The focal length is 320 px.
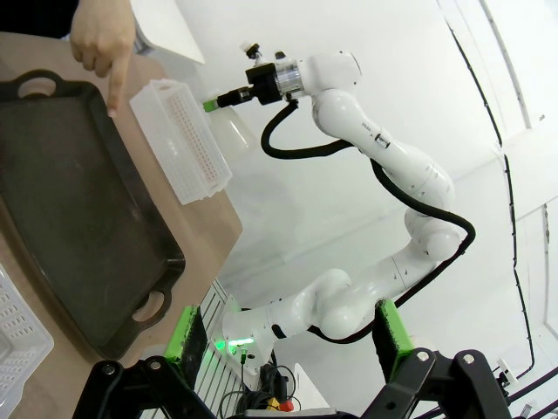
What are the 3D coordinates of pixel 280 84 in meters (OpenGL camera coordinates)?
(0.005, 0.277, -0.641)

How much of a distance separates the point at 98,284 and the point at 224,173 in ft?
1.498

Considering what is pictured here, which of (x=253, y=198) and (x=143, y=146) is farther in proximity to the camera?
(x=253, y=198)

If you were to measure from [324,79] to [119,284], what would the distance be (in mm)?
541

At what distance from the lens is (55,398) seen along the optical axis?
236 mm

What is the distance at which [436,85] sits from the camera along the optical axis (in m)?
1.348

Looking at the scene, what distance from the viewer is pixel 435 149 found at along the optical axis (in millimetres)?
1465

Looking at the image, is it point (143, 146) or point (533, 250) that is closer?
point (143, 146)

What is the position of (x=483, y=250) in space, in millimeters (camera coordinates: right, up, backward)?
(1234, -218, -1625)

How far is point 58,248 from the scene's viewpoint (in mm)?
333

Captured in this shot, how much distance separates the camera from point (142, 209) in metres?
0.532

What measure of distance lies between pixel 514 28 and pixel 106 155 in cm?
201.9

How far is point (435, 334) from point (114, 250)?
6.657 feet

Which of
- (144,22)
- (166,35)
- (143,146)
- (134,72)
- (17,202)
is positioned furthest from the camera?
(166,35)

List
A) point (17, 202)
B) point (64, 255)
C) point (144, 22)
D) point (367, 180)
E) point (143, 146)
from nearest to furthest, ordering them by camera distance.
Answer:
point (17, 202) < point (64, 255) < point (143, 146) < point (144, 22) < point (367, 180)

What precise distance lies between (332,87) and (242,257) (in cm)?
129.2

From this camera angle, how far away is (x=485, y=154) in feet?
4.769

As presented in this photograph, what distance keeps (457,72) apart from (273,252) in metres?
1.385

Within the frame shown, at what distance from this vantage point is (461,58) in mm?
1291

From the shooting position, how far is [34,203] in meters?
0.316

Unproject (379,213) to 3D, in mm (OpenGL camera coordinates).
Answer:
(539, 2, -1629)

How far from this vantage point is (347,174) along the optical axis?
156.0 centimetres

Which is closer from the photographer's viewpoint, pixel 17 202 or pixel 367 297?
pixel 17 202
